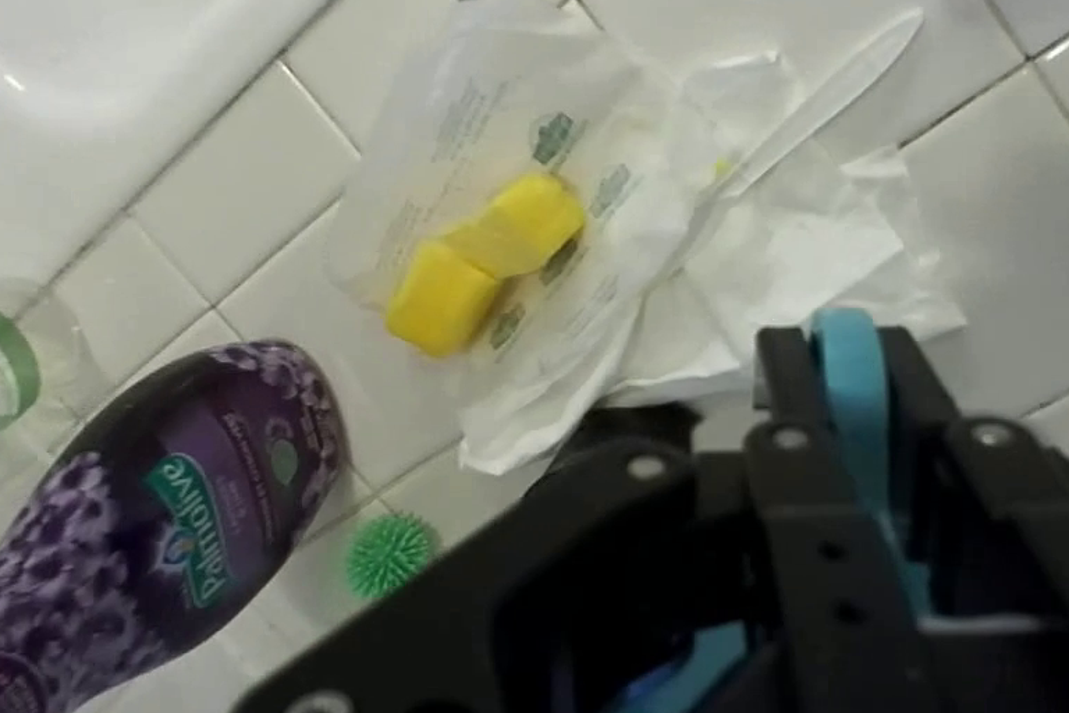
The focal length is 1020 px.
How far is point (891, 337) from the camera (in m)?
0.161
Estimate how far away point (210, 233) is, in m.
0.445
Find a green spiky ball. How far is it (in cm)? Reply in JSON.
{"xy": [393, 550], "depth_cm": 45.1}
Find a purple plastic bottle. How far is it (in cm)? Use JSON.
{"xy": [170, 508], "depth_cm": 36.1}
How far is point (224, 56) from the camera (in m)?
0.412
